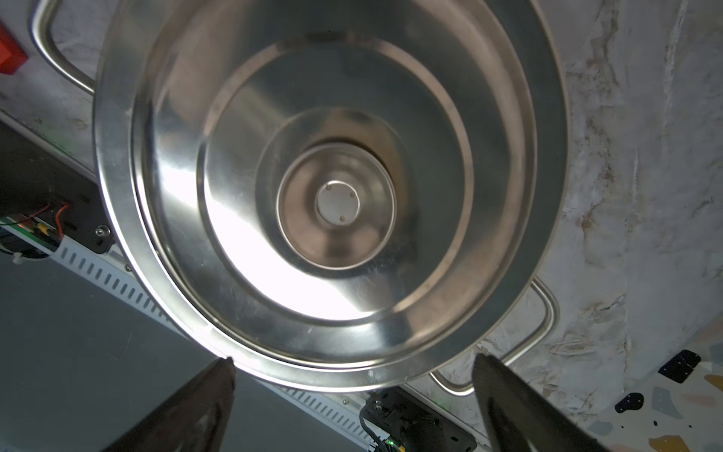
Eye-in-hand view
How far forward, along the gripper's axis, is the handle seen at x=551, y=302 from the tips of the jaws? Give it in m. 0.064 metres.
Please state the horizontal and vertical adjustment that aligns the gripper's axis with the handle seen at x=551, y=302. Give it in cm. 12.5 centimetres right, 2.7 centimetres down.
